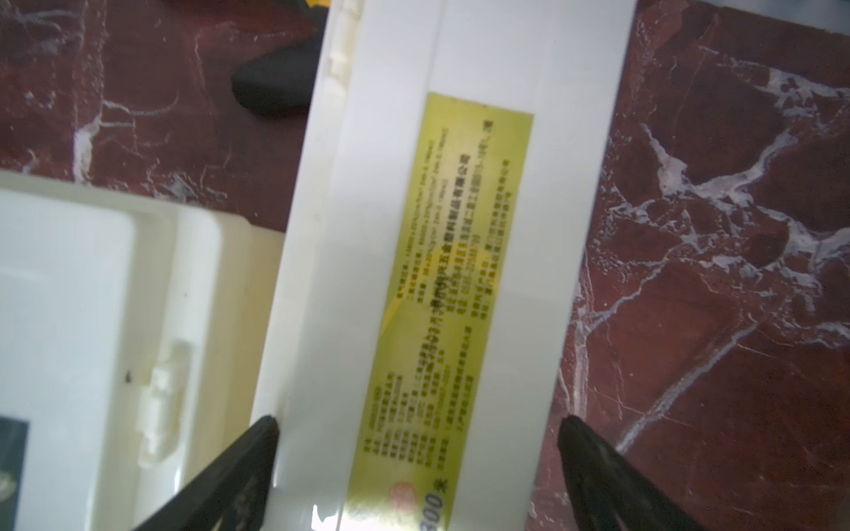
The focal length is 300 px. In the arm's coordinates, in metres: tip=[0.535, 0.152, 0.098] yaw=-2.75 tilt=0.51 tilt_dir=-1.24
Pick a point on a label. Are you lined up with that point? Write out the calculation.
Label: pixel (473, 137)
Spot straight below the gripper: (420, 431)
Gap right in the picture ≈ 0.013 m
Gap up in the picture ≈ 0.082 m
Picture right, in the arm's axes = (cos(yaw), sin(yaw)) = (cos(-2.75), sin(-2.75)) = (-0.924, -0.382)
Picture up, in the arm's axes = (-sin(yaw), cos(yaw)) = (0.382, -0.924)
Move = gap right * picture right + gap up * picture up = 0.013 * (-0.924, -0.382) + 0.082 * (0.382, -0.924) = (0.019, -0.081) m
New position = tip + move = (0.535, 0.152) + (0.019, -0.081) = (0.554, 0.071) m
Distance to move = sqrt(0.019^2 + (-0.081)^2) = 0.083 m
Lined up (within 0.02 m)? 0.083 >= 0.02, so no
